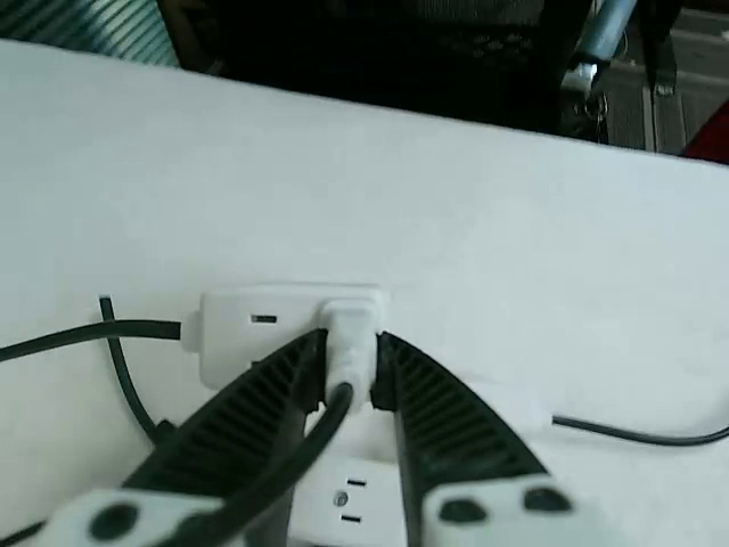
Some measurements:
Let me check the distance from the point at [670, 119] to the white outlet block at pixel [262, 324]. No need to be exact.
Roughly 51in.

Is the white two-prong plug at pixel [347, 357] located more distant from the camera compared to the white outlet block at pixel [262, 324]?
Nope.

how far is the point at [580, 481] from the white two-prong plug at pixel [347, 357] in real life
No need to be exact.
Roughly 6in.

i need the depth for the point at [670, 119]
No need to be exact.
Roughly 46in.

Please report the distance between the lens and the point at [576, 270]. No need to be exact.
Roughly 11in.

